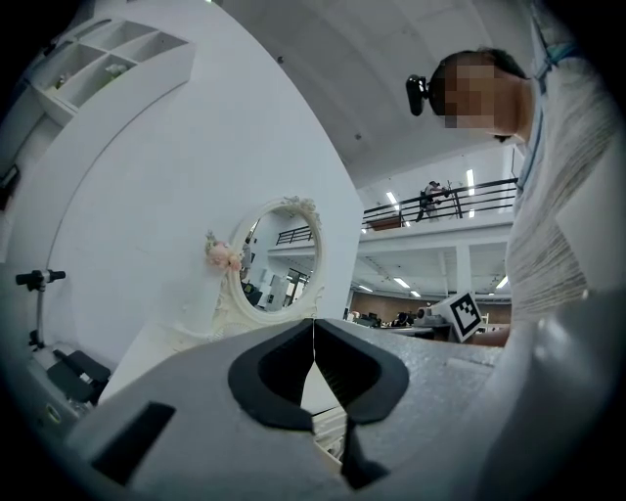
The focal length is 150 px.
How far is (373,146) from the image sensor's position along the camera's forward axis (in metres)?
3.766

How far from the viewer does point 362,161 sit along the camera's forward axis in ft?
13.834

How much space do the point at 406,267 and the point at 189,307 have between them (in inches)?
181.73

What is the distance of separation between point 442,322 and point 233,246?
669 mm

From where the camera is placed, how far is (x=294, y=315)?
0.749m

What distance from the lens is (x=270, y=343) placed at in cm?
7.0

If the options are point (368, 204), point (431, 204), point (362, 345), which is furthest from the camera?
point (368, 204)

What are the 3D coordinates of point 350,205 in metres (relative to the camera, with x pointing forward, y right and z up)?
(1.224, 0.325, 0.361)

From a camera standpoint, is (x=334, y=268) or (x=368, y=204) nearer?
(x=334, y=268)

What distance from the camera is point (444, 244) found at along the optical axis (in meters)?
2.035

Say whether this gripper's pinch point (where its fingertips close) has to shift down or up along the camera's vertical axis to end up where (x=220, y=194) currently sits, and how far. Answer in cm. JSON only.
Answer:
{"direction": "up", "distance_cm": 28.7}

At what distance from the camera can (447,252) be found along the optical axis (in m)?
2.424

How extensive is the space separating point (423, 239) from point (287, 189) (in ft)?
8.820

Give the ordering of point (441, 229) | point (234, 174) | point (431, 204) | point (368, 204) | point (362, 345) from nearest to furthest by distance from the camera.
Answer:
point (362, 345), point (234, 174), point (441, 229), point (431, 204), point (368, 204)

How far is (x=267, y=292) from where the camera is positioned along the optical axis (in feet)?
2.316

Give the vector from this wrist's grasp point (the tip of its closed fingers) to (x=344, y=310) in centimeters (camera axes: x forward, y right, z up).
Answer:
(96.5, 23.8, -43.2)

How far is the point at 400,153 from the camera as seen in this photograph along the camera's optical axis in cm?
333.8

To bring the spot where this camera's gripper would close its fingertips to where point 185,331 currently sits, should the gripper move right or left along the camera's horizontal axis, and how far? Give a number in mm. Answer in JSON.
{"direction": "left", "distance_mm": 418}

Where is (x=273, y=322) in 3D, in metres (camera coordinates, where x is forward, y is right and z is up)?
(0.671, -0.194, -0.368)

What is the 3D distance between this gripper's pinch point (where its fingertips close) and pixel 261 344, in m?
0.054

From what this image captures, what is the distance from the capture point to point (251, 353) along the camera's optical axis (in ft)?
0.197

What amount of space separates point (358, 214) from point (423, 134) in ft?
13.093

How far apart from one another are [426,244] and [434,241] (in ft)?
0.490

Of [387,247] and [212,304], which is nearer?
[212,304]

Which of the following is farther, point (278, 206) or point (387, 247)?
point (387, 247)

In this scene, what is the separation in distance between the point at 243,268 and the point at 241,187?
1.238 ft

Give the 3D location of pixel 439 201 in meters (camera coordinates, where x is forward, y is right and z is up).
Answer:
(2.406, 2.594, 0.959)
